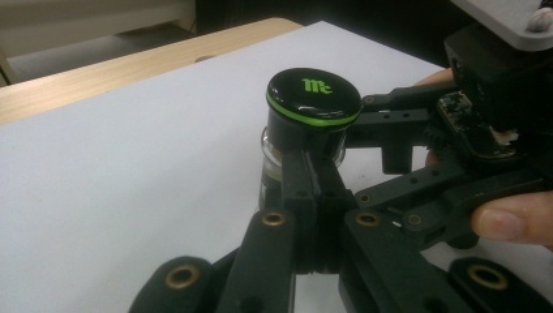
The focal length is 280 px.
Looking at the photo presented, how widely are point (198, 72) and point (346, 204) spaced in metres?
0.30

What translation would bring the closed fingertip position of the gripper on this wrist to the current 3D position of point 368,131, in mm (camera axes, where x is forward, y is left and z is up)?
(43, -41, 22)

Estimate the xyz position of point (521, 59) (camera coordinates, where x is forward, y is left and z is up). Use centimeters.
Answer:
(9.1, -7.9, 3.1)

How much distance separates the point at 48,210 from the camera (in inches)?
7.18

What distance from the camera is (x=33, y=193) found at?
0.19 meters

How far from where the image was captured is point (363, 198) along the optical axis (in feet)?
0.34

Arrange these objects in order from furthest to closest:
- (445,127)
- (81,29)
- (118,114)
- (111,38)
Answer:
(111,38)
(81,29)
(118,114)
(445,127)

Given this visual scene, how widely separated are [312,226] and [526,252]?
0.23m

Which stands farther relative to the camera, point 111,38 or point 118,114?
point 111,38

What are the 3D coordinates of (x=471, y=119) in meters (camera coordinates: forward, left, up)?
(0.123, -0.085, 0.016)

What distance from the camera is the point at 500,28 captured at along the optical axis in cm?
8.4

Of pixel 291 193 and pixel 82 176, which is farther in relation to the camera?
pixel 82 176

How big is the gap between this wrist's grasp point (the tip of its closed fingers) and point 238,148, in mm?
142

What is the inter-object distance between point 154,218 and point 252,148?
3.90 inches

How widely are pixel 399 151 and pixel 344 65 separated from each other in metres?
0.27

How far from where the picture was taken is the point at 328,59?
40.6 cm

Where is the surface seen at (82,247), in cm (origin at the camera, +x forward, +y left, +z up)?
(16.8, 11.6, -5.4)

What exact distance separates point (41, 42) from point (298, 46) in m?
1.28

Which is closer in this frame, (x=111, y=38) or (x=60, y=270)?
(x=60, y=270)

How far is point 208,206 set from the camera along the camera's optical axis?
0.20m

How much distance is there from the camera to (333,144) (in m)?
0.10

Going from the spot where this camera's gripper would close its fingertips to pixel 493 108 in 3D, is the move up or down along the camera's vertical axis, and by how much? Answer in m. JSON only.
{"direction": "up", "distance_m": 0.024}

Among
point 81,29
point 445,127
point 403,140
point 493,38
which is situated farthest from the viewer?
point 81,29

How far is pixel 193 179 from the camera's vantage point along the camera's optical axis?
0.710 feet

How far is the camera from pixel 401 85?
37.7 centimetres

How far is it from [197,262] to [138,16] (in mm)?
1687

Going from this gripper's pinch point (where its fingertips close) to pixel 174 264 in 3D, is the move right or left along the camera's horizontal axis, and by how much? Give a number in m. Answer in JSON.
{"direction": "left", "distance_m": 0.031}
